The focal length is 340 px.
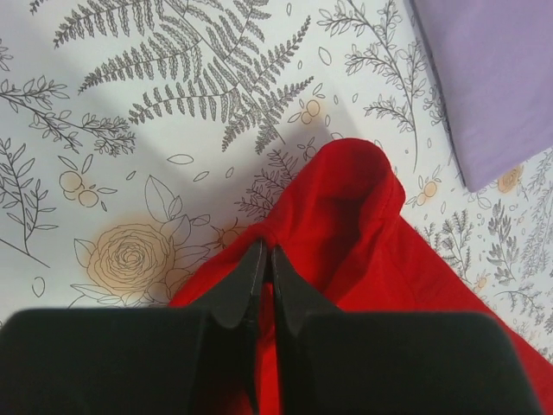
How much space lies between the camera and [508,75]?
0.672ft

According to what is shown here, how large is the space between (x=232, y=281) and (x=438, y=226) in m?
0.22

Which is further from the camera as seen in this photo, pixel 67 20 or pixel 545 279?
pixel 545 279

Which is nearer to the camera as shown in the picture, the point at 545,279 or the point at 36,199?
the point at 36,199

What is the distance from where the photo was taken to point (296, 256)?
0.18 meters

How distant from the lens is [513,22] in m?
0.19

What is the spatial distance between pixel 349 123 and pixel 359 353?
0.598ft

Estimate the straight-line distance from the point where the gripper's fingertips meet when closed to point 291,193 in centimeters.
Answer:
3.5

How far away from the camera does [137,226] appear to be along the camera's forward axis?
16.9 cm

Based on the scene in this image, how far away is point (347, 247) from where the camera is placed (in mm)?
194

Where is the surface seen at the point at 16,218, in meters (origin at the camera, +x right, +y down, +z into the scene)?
(-0.111, 0.003, 0.147)

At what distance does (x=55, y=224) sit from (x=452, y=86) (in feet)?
0.74

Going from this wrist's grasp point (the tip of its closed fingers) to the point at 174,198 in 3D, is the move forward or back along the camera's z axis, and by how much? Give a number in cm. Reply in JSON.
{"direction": "forward", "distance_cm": 2.2}

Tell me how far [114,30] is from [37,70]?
0.03 metres

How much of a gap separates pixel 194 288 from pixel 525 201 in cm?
29.8

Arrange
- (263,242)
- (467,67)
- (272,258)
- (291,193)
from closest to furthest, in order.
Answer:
(272,258), (263,242), (291,193), (467,67)

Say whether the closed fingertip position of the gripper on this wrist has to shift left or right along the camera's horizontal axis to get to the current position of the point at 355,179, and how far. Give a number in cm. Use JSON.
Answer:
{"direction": "right", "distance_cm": 4.7}

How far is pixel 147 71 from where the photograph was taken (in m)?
0.15

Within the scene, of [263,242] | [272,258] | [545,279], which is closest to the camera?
[272,258]

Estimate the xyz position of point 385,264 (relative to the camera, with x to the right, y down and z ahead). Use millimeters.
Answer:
(83, 39, 241)

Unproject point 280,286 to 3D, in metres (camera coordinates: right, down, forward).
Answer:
(0.003, 0.021, 0.095)

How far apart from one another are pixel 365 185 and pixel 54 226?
154 mm

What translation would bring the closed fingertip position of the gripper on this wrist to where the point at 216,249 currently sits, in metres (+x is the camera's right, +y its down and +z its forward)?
(-0.029, 0.004, 0.042)

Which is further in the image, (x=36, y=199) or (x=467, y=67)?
(x=467, y=67)

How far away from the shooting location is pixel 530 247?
0.33m

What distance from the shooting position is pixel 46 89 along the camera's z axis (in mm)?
135

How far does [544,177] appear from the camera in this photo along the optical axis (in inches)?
11.70
